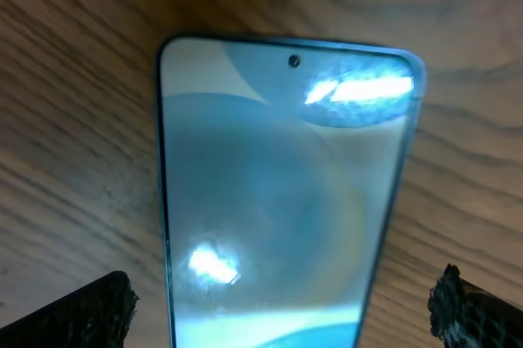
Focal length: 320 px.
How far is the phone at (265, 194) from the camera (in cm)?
11.3
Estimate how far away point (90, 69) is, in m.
0.091
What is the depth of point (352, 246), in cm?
12.1
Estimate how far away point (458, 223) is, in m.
0.126
